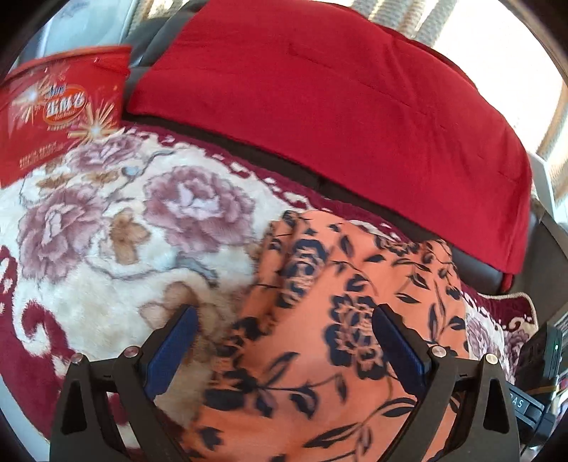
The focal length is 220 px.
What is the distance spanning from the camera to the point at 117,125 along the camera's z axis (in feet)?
1.049

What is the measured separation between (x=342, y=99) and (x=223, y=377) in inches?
19.01

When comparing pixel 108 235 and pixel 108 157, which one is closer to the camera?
pixel 108 235

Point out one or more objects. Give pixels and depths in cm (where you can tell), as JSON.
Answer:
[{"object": "orange garment", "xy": [320, 338], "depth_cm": 13.8}, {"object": "floral fleece blanket", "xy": [106, 231], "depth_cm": 15.9}, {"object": "red snack tub", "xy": [60, 110]}, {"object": "red cushion", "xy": [337, 107], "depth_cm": 37.4}]

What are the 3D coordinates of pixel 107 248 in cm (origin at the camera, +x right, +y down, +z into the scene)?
(-16.0, 0.7, 15.1)

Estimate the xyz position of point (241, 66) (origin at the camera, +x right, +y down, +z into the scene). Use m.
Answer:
(-0.092, -0.386, 0.361)

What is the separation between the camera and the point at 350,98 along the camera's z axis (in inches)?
14.47

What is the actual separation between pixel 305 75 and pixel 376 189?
28.8 centimetres

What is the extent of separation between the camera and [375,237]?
0.228 meters

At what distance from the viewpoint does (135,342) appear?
0.403ft

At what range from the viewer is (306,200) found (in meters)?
0.349

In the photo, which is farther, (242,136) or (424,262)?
(242,136)

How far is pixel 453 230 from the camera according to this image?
399 mm

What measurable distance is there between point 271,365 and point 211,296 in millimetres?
90

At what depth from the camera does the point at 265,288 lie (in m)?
0.168

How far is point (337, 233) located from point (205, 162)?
0.726 feet

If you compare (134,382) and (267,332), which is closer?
(134,382)

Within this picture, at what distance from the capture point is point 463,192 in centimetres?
38.0
